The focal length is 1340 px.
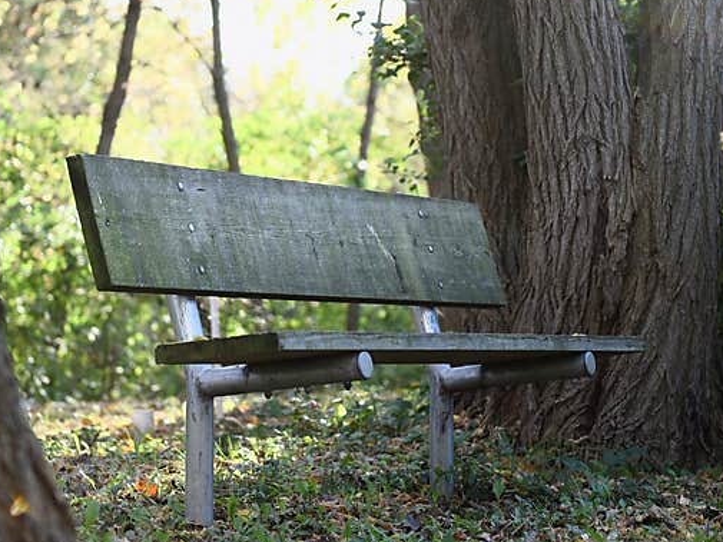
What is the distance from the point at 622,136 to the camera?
18.9ft

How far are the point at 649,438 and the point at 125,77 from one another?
18.7 feet

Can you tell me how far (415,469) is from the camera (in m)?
5.54

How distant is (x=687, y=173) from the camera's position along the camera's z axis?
5680 mm

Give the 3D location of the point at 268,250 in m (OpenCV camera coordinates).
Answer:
(-0.32, -0.07, 4.63)

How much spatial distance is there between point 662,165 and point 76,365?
617 cm

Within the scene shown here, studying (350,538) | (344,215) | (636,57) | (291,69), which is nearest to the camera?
(350,538)

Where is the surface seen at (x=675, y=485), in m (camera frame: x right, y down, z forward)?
(1.22, 0.84, 5.31)

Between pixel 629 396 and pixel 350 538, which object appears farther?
pixel 629 396

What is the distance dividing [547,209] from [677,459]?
46.4 inches

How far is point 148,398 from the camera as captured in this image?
10.8m

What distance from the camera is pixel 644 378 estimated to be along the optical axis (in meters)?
5.66

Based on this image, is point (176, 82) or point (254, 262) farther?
point (176, 82)

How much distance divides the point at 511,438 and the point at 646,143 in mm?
1395

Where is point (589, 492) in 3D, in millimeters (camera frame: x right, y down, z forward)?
(845, 825, 5052)

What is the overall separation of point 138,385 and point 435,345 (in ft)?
22.8

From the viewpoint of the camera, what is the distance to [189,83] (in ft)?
60.9

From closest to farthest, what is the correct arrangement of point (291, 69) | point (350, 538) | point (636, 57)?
point (350, 538), point (636, 57), point (291, 69)

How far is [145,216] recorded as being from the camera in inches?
166

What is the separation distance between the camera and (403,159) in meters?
8.25

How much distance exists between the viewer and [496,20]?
6.35 m

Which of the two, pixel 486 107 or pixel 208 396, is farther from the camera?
pixel 486 107

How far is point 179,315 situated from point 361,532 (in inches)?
36.0
